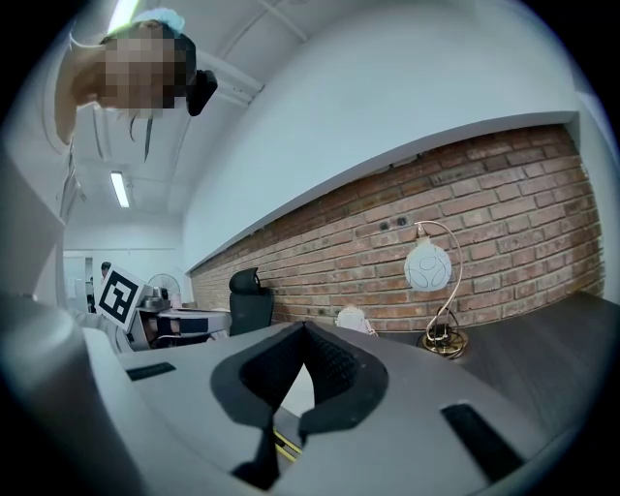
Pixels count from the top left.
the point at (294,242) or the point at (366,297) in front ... The point at (366,297).
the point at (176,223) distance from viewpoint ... 2.918 m.
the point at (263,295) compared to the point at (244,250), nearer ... The point at (263,295).
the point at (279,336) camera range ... 0.087 m.
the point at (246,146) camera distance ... 0.990 m.
